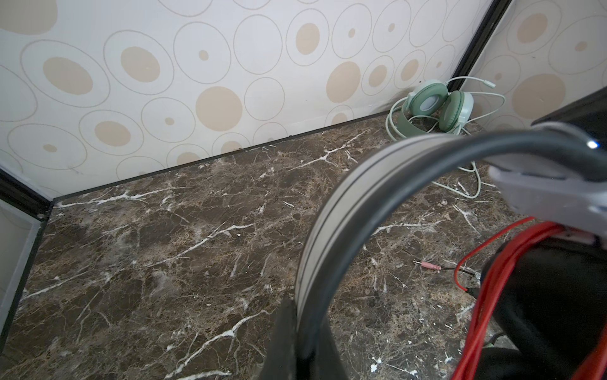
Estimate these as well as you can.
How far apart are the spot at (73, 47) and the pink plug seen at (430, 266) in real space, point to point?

approx. 694 millimeters

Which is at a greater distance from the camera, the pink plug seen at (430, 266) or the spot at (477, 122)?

the spot at (477, 122)

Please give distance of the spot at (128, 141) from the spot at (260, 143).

approx. 302 millimeters

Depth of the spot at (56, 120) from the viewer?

approx. 398 millimeters

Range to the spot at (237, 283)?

approx. 369 millimeters

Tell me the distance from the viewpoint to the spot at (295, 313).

approx. 76 millimeters

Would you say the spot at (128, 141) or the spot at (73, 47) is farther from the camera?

the spot at (128, 141)

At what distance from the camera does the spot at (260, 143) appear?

approx. 608 millimeters

